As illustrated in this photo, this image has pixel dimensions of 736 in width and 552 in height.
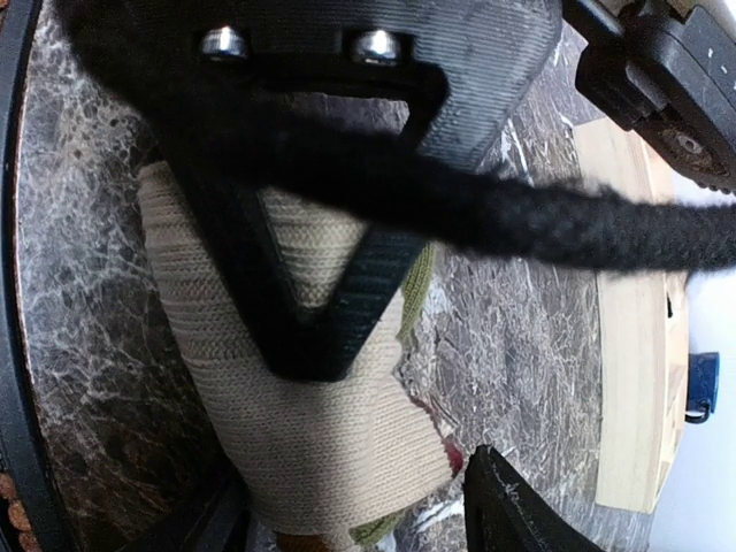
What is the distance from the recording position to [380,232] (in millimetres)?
60

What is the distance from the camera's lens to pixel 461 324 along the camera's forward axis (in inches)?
6.04

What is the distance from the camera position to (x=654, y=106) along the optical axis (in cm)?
6.2

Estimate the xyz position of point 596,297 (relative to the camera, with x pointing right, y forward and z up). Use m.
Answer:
(0.175, 0.252, -0.015)

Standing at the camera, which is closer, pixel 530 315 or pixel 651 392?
pixel 530 315

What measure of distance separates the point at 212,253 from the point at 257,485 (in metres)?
0.05

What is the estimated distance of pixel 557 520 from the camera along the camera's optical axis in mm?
55

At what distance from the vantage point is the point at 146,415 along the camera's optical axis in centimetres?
8.3

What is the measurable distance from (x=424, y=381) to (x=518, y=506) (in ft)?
0.25

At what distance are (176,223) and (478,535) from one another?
0.322 feet

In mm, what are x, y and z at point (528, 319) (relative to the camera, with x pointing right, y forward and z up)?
(87, 187, -22)

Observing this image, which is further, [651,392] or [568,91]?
[568,91]

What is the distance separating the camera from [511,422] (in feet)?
0.56

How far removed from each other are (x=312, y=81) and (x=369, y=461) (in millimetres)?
70

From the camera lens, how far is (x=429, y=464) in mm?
82

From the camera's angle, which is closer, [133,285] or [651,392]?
[133,285]

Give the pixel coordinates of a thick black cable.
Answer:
(552,219)

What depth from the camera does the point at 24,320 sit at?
67 mm
